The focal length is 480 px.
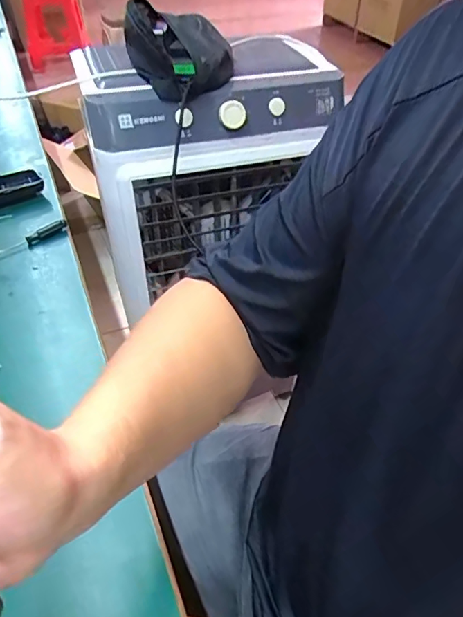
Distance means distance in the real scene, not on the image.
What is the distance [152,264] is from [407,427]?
2.184 feet

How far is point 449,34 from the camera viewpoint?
0.793 feet

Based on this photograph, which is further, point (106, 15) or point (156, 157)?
point (106, 15)

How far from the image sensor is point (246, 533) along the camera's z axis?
498mm

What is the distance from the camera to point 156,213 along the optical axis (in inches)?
30.85

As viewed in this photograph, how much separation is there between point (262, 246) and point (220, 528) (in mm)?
339

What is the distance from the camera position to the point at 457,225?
0.720ft

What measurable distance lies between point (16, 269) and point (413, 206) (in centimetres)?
52.9

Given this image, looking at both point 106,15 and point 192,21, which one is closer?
point 192,21

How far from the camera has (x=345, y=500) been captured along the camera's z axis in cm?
29.9

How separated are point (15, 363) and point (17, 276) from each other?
0.482ft

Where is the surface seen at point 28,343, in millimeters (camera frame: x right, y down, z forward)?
(-224, 39, 534)

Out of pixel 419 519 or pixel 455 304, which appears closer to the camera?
pixel 455 304

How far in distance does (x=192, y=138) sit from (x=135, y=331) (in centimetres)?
45.6

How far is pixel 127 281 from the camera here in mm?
905

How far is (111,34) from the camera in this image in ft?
6.843

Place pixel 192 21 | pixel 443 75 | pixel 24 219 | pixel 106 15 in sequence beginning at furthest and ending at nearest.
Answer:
pixel 106 15
pixel 192 21
pixel 24 219
pixel 443 75

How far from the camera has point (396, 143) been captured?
0.256 m

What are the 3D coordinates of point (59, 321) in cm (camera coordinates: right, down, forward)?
(-19.9, 1.5, 55.8)

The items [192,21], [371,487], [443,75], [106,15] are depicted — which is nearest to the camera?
[443,75]

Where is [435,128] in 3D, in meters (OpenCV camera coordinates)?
(0.103, -0.091, 0.239)

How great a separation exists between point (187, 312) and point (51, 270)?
13.25 inches

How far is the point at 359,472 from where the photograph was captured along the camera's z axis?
281 mm
